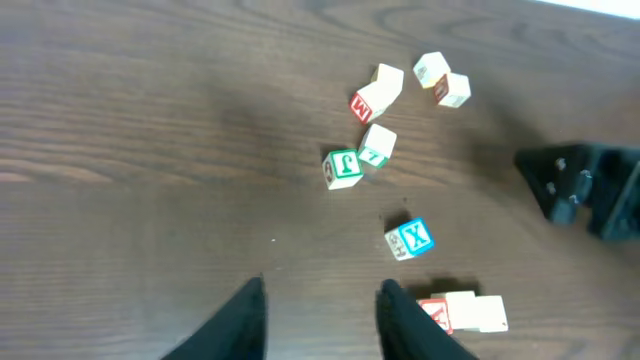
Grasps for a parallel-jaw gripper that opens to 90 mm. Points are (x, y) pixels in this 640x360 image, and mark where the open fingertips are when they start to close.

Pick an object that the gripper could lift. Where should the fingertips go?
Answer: [[358, 86], [395, 113]]

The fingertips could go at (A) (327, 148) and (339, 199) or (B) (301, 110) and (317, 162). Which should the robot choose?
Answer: A

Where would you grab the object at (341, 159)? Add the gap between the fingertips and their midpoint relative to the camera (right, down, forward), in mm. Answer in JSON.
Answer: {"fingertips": [[329, 146], [343, 202]], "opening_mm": 64, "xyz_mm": [15, -8, 341]}

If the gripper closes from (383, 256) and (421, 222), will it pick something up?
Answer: Yes

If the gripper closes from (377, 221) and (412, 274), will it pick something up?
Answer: Yes

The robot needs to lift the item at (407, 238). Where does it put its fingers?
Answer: [[388, 213], [421, 271]]

